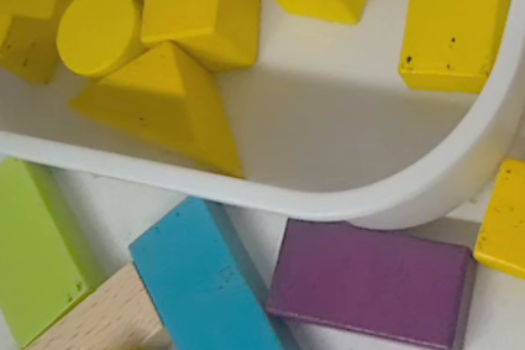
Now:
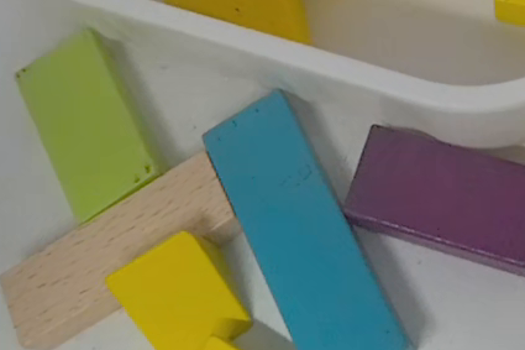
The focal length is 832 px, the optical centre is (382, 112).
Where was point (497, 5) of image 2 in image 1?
[404, 76]
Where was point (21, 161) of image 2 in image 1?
out of view
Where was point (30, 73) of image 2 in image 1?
out of view
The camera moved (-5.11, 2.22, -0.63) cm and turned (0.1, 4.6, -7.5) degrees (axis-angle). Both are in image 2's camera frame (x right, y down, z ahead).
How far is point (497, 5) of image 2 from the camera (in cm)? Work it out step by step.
In image 1: (404, 76)
Lens distortion: small, but non-square pixels can throw off triangulation
Depth by eye ≈ 27.3 cm
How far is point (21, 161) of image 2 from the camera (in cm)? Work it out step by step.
In image 1: out of view, so can't triangulate
Depth by eye ≈ 29.2 cm
